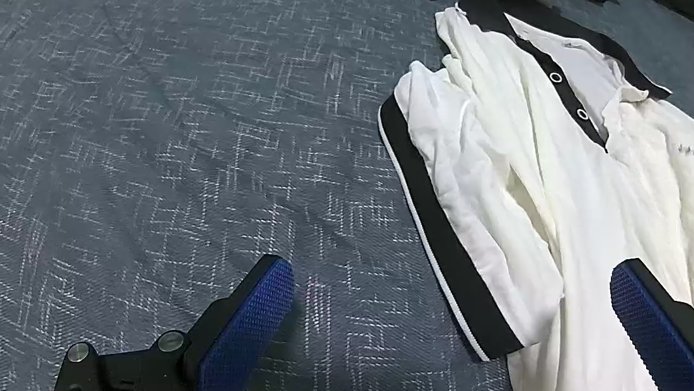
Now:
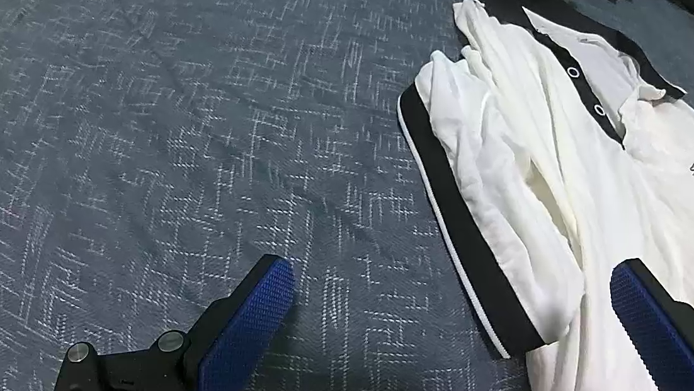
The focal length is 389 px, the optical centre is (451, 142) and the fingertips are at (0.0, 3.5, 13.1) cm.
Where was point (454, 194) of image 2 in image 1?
[432, 202]
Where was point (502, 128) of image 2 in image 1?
[480, 136]
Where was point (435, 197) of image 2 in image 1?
[414, 205]
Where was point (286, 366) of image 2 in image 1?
[270, 368]
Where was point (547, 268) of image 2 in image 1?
[525, 273]
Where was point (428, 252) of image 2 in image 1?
[408, 258]
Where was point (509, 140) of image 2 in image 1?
[488, 147]
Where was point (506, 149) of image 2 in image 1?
[484, 156]
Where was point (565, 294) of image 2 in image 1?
[544, 298]
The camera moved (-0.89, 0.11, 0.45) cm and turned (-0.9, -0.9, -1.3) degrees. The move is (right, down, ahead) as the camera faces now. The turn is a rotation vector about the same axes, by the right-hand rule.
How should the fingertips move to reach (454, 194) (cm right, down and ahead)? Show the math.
Match in image 1: (432, 202)
Lens distortion: small
Without the rotation = (432, 202) rotated by (0.9, 0.9, 1.3) degrees = (437, 195)
Shift in x = 437 − 454 = -17 px
Pixels from centre = 437 − 451 = -14 px
Depth = (focal length × move right − pixels from centre × move ahead) ÷ shift = (389 × (-0.89) − (-14) × 0.45) ÷ (-17) = (-346.21 − (-6.3)) ÷ (-17) = -339.91 ÷ (-17) = 20.0 cm
Right of the camera = (x − centre x) × depth ÷ focal length = (454 − 451) × 20.0 ÷ 389 = 0.2 cm
Down from the camera = (y − centre y) × depth ÷ focal length = (194 − 142) × 20.0 ÷ 389 = 2.7 cm
Offset = (right, down, depth) − fingertips = (0.2, 2.7, 20.0) − (0.0, 3.5, 13.1) = (0.2, -0.8, 6.9) cm
Is that point where the fingertips would close? no
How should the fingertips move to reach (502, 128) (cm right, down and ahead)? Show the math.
Match in image 1: (480, 136)
Lens distortion: small
Without the rotation = (480, 136) rotated by (0.9, 0.9, 1.3) degrees = (486, 131)
Shift in x = 486 − 502 = -16 px
Pixels from centre = 486 − 451 = 35 px
Depth = (focal length × move right − pixels from centre × move ahead) ÷ shift = (389 × (-0.89) − 35 × 0.45) ÷ (-16) = (-346.21 − 15.75) ÷ (-16) = -361.96 ÷ (-16) = 22.6 cm
Right of the camera = (x − centre x) × depth ÷ focal length = (502 − 451) × 22.6 ÷ 389 = 3.0 cm
Down from the camera = (y − centre y) × depth ÷ focal length = (128 − 142) × 22.6 ÷ 389 = -0.8 cm
Offset = (right, down, depth) − fingertips = (3.0, -0.8, 22.6) − (0.0, 3.5, 13.1) = (3.0, -4.3, 9.5) cm
Is that point where the fingertips would close? no
